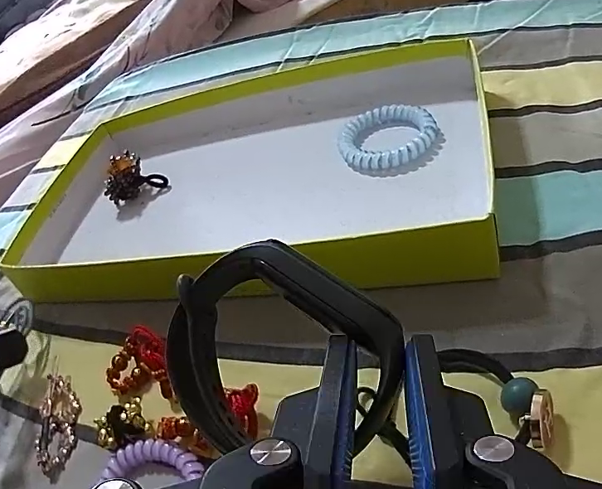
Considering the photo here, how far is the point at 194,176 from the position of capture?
315mm

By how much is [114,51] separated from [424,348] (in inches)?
30.98

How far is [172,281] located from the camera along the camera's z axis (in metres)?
0.23

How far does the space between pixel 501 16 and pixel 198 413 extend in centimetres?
34.4

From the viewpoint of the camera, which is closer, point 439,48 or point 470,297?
point 470,297

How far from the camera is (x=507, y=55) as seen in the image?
29.7 centimetres

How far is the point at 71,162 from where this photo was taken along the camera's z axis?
1.116 feet

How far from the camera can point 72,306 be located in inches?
10.81

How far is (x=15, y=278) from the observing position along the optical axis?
0.895 ft

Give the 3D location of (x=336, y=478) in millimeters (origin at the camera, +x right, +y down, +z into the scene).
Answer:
(5, 37, 75)

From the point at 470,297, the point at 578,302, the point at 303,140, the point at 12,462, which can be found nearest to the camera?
the point at 578,302

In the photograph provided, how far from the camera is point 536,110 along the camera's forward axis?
0.25 meters

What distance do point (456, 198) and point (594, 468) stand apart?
0.14 meters

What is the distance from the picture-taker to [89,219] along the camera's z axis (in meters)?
0.33

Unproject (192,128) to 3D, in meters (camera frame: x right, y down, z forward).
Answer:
(-0.078, -0.081, 0.351)

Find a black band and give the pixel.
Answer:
(205,330)

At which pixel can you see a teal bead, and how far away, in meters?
(518, 394), 0.148 meters

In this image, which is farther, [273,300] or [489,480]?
[273,300]

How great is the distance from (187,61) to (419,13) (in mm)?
226
